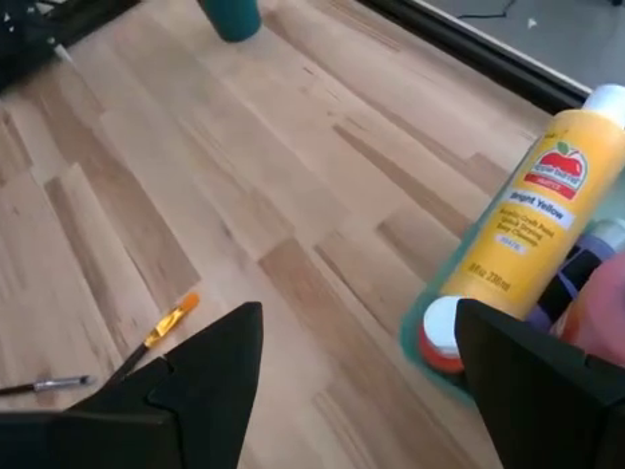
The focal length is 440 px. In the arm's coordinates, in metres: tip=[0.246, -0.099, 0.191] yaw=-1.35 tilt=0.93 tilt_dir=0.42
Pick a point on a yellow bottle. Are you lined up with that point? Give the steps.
Yellow bottle: at (546, 201)
Going straight down, the gripper lands at: (422, 428)
Error right in the image ≈ 0.084 m
Error up in the image ≈ 0.102 m
Image right, in the arm's axes = (cos(yaw), sin(yaw)) = (cos(-1.35), sin(-1.35)) = (0.219, -0.976)
Image up, in the arm's axes = (-sin(yaw), cos(yaw)) = (0.976, 0.219)
Move = error right × image right + error up × image up = 0.084 × (0.219, -0.976) + 0.102 × (0.976, 0.219) = (0.118, -0.060) m
Goal = tip + move = (0.246, -0.099) + (0.118, -0.060) = (0.364, -0.159) m
Length of the move = √(0.118² + (-0.060)²) = 0.132 m
Lined up (within 0.02 m)? 0.132 ≥ 0.02, so no
